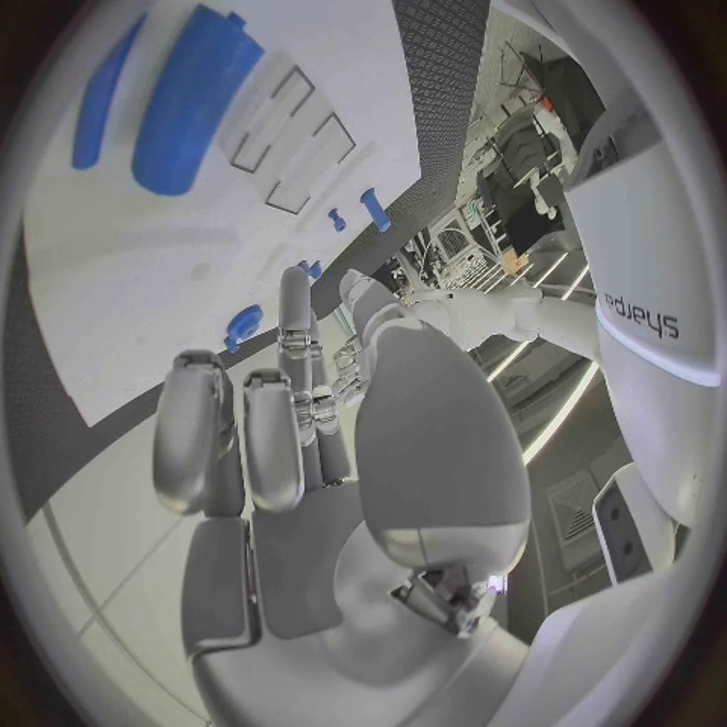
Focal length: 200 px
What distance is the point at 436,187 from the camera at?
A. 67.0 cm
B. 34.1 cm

B

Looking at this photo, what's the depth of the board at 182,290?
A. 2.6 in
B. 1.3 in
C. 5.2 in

C

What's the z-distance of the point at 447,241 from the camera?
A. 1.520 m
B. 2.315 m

B

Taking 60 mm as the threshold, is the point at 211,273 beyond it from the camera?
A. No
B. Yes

B

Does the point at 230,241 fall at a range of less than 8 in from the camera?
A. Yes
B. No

A

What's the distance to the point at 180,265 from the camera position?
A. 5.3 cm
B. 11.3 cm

B

